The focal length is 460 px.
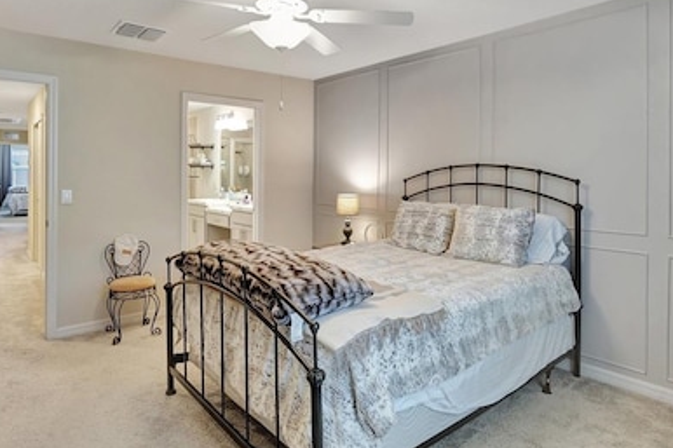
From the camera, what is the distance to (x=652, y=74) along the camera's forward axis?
282cm

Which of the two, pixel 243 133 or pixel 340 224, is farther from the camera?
pixel 243 133

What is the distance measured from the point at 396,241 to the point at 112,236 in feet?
8.45

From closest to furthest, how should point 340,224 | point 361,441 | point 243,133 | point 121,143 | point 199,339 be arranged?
point 361,441
point 199,339
point 121,143
point 340,224
point 243,133

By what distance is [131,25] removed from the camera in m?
3.46

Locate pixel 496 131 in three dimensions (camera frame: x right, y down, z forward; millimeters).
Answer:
(1307, -765, 3708)

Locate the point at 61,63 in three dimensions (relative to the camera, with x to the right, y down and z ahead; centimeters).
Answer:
(-231, -137, 387)

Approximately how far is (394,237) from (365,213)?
1.01m

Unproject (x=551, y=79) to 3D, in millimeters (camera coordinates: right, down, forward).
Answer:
(1592, -1075, 3307)

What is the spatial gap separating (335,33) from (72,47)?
2261 mm

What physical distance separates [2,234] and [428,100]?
9840 mm

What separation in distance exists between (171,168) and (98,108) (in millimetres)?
826

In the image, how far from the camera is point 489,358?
97.0 inches

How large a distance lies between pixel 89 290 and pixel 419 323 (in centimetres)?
329

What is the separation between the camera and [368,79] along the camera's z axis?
4.79 meters

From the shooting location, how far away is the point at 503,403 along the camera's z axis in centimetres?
295

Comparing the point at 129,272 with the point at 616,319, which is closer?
the point at 616,319

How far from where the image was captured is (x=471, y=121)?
12.7ft

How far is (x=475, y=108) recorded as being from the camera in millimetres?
3838

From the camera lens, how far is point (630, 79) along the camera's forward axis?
2.92 m

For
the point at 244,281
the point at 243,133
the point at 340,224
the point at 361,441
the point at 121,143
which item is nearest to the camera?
the point at 361,441

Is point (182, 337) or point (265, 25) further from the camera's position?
point (182, 337)

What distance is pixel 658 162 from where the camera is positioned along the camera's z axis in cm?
285
